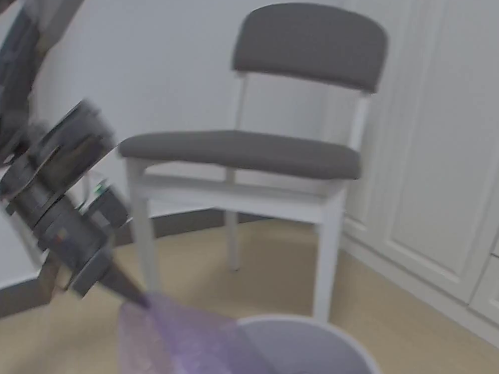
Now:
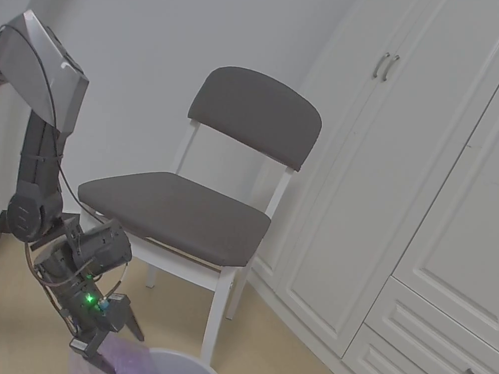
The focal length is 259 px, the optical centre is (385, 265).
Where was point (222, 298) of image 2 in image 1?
[333, 231]
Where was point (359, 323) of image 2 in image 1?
[486, 256]
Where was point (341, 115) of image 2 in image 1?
[401, 34]
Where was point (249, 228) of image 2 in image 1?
[343, 151]
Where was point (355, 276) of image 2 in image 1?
[470, 201]
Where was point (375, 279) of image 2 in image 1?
[497, 197]
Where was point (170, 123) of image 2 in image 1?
[215, 102]
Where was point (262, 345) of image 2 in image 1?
[373, 306]
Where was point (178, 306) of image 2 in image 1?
[270, 283]
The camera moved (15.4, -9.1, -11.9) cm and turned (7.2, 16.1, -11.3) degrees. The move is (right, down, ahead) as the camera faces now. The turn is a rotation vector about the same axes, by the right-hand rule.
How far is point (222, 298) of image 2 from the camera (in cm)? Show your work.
In image 1: (333, 231)
Lens distortion: too large to triangulate
Depth ≈ 45.6 cm
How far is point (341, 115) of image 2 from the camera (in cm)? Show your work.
In image 1: (401, 34)
Lens distortion: too large to triangulate
Depth ≈ 86.6 cm
